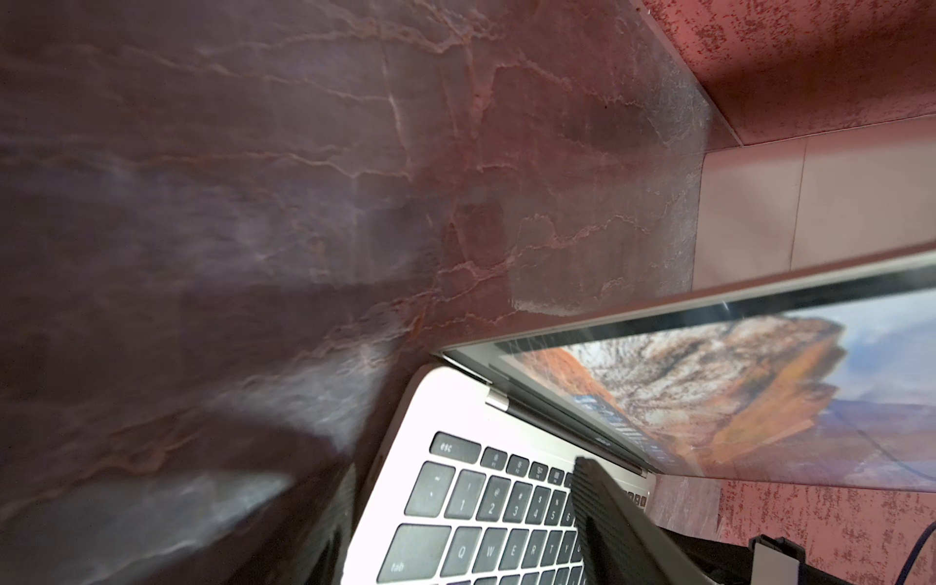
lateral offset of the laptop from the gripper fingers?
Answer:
right 8.5 cm
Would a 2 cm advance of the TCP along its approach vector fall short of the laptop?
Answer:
no
